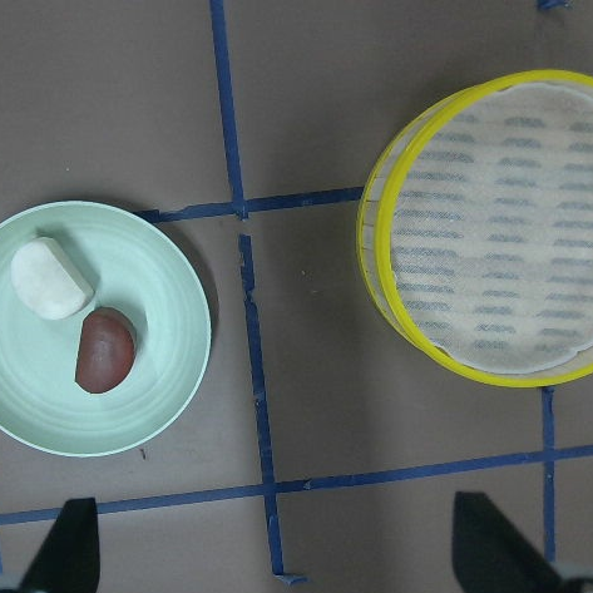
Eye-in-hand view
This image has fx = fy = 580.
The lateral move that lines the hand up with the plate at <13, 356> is 18.6 cm to the left.
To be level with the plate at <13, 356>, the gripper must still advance 30.5 cm.
